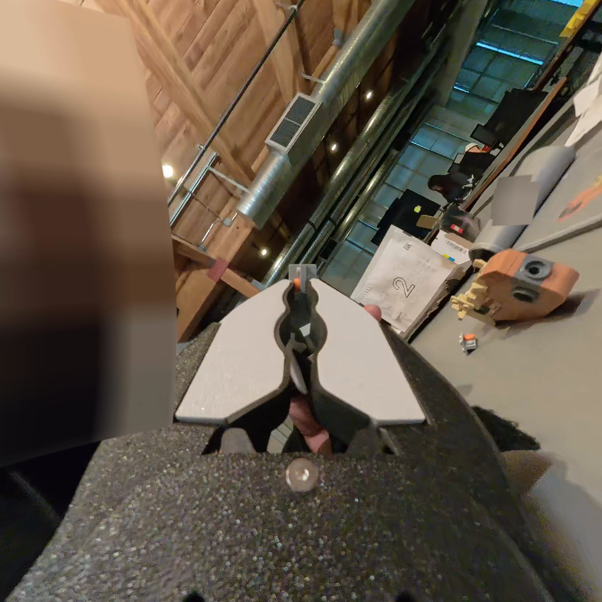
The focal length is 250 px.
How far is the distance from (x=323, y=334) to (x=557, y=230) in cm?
24.1

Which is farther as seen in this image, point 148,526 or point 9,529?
point 9,529

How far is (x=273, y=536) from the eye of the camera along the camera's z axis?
0.138 ft

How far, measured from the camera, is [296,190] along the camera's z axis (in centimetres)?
476.5

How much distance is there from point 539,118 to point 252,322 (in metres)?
3.129

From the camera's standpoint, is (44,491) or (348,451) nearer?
(348,451)

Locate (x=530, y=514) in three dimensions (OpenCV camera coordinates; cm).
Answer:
(8.7, 8.1, 9.6)

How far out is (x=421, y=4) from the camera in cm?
426.5

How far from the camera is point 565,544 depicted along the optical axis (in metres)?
0.082

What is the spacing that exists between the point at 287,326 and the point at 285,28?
3.286 metres

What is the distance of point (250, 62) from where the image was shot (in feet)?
9.211

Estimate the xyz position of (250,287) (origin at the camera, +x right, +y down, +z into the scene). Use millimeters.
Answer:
(-718, -189, 3580)

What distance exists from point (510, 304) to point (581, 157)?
22.3cm

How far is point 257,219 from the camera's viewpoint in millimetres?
3114

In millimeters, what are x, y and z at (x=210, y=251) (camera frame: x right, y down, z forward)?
(-1350, -744, 3783)

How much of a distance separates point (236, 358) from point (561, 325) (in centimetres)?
17.9

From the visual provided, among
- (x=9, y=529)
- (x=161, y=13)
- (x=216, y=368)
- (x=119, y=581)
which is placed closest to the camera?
(x=119, y=581)

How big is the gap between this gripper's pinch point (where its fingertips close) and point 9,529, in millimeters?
233

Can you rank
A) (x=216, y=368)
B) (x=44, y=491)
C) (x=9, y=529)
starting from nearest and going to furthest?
(x=216, y=368)
(x=9, y=529)
(x=44, y=491)

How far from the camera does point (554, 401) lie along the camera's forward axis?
0.117 m

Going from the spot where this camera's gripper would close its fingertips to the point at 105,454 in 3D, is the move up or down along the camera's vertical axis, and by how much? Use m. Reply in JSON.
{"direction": "down", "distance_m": 0.044}

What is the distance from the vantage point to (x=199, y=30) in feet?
7.359

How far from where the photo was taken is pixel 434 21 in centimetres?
486.3

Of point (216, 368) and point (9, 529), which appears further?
point (9, 529)

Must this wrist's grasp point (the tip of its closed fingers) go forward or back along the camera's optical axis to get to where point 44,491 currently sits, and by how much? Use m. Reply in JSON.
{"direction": "forward", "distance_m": 0.041}

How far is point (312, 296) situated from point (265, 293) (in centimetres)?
2.3

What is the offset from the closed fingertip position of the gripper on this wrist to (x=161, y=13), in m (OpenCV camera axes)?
(-1.092, -2.242, 1.831)
